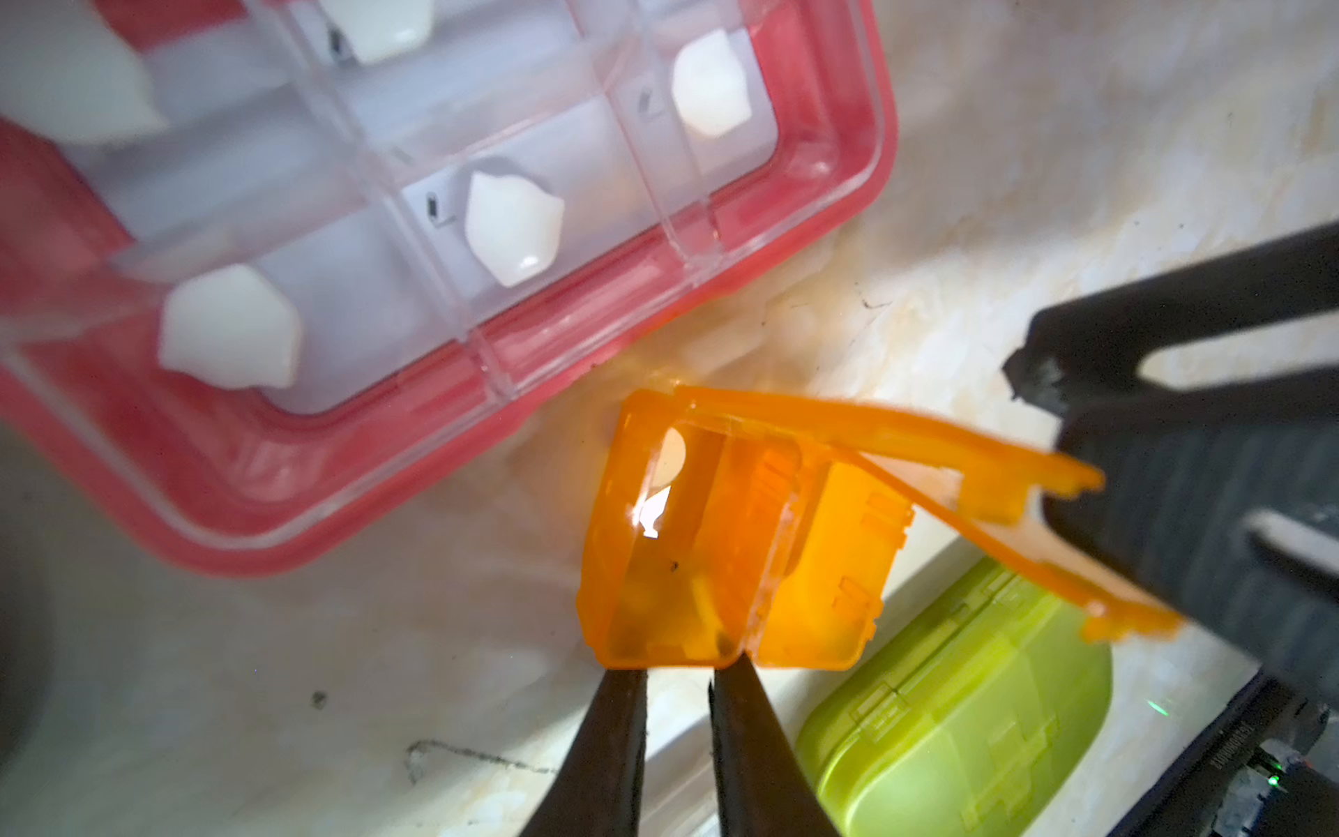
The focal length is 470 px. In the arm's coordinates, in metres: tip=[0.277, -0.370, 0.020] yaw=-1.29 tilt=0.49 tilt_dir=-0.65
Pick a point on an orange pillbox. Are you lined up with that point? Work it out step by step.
Orange pillbox: pixel (724, 564)
Going straight down, the gripper lands at: (659, 649)
Gap right in the image ≈ 0.008 m
Gap up in the image ≈ 0.024 m
Image right, in the arm's axes = (cos(yaw), sin(yaw)) = (cos(-1.29), sin(-1.29)) = (0.277, -0.961)
Image up, in the arm's axes = (-sin(yaw), cos(yaw)) = (0.961, 0.277)
Move = gap right × image right + gap up × image up = 0.008 × (0.277, -0.961) + 0.024 × (0.961, 0.277) = (0.025, -0.001) m
New position = tip + move = (0.277, -0.370) + (0.025, -0.001) = (0.302, -0.371) m
Distance to move = √(0.025² + (-0.001)²) = 0.025 m
Lined up (within 0.02 m)? 0.025 ≥ 0.02, so no
